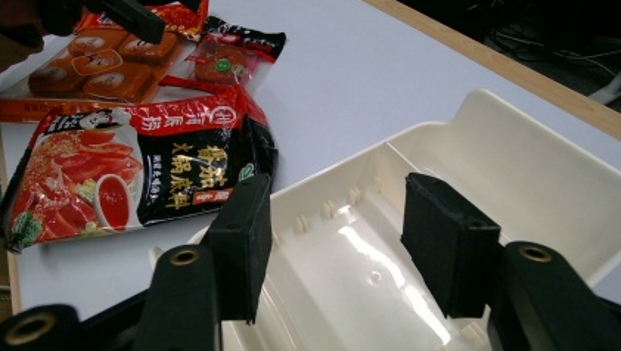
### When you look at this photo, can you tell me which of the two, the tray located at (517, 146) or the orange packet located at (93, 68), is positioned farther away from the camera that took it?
the orange packet

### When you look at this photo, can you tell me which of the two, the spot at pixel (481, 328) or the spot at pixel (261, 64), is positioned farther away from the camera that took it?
the spot at pixel (261, 64)

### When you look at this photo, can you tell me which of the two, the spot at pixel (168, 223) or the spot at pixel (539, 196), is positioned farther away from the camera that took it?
the spot at pixel (168, 223)

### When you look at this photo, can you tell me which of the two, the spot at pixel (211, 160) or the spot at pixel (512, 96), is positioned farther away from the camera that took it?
the spot at pixel (512, 96)

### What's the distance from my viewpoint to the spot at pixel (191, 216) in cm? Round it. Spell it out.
twenty-five centimetres

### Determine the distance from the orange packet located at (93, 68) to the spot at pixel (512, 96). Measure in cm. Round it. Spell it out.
forty-eight centimetres

